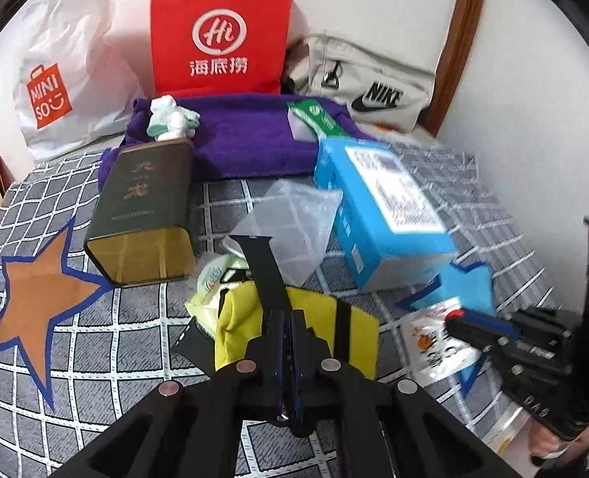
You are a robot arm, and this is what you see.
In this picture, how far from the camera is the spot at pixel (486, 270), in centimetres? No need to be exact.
Around 23cm
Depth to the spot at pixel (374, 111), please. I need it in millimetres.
Around 435mm
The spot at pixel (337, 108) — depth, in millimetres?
Around 381mm
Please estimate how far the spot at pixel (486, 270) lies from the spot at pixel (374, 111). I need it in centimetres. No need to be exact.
Around 37cm
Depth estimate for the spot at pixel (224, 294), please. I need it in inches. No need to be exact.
Around 6in
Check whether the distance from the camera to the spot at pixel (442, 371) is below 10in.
Yes
